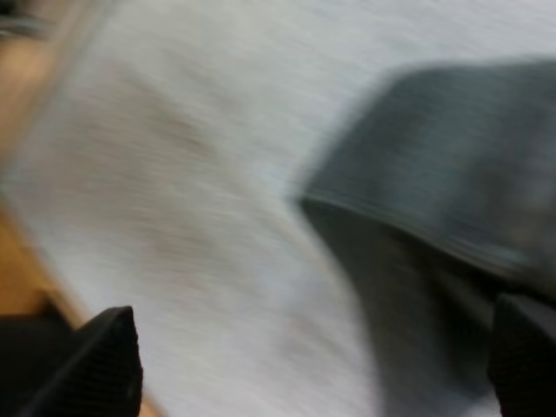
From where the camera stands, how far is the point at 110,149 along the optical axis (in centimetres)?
41.6

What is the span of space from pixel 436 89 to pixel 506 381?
0.236 metres

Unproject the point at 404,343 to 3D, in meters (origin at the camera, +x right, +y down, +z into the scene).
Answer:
(0.065, 0.069, 0.290)

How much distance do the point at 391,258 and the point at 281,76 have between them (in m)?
0.145

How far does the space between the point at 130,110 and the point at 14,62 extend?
15.0 cm

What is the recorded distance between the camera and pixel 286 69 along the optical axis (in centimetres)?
35.2

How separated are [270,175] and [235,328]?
0.335 ft

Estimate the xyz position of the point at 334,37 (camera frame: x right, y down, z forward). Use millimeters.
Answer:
(32, -114, 339)

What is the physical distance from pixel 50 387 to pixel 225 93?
31.9 cm

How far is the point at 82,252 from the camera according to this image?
0.412 meters

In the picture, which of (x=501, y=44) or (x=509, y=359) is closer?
(x=509, y=359)

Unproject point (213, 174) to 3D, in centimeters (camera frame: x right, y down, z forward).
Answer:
(-4.9, -3.0, 36.7)

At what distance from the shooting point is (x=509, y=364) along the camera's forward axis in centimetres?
9.5

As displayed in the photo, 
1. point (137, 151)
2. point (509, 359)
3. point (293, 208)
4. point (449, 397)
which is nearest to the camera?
point (509, 359)

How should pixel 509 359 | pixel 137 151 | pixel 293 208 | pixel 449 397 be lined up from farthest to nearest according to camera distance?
pixel 137 151 > pixel 293 208 > pixel 449 397 > pixel 509 359

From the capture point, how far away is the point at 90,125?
43.1cm

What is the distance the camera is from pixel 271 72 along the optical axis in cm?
35.7

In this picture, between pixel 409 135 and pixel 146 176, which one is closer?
pixel 409 135

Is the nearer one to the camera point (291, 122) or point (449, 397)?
point (449, 397)

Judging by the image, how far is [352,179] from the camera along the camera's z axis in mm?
313

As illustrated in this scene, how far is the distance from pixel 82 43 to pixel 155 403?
30.0cm

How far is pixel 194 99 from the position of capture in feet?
1.264

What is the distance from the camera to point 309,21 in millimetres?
349
